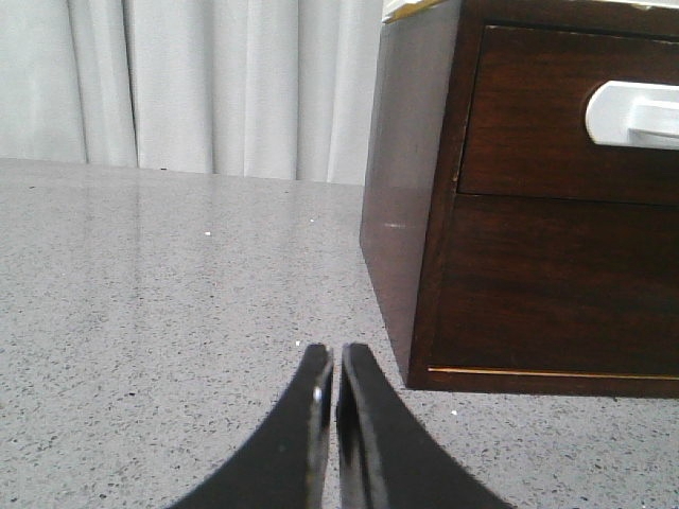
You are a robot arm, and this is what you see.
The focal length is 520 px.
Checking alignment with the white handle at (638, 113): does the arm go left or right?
right

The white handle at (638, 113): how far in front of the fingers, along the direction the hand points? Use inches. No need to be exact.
6

